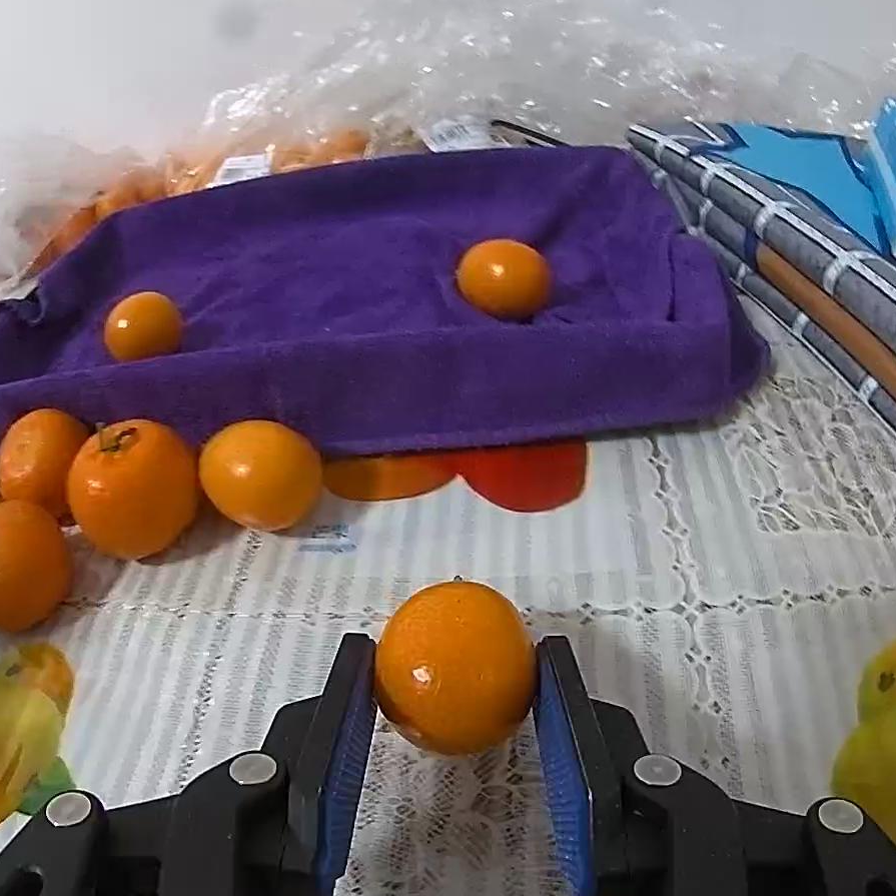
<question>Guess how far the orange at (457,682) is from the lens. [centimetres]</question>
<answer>Close to 10.2 cm.</answer>
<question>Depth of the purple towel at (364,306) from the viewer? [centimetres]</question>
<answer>25.5 cm, roughly.</answer>
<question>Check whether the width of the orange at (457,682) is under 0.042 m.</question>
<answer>yes</answer>
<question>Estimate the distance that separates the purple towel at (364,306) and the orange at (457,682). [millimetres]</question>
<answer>Somewhere around 194 mm.</answer>
